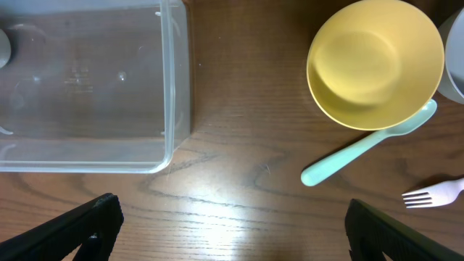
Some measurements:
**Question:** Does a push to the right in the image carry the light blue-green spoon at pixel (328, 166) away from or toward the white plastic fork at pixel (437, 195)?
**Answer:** toward

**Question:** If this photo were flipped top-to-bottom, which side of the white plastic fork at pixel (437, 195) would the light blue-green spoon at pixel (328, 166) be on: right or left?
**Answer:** left

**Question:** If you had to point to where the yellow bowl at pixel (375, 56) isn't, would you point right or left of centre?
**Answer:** left

